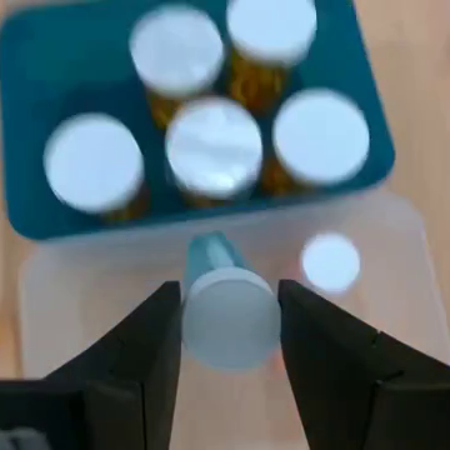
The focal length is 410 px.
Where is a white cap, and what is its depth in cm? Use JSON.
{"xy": [320, 131], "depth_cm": 19.0}
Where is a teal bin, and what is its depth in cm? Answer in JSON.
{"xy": [65, 66], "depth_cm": 24.6}
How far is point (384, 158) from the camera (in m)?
0.188
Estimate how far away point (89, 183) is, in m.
0.186
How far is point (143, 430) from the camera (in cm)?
6.0
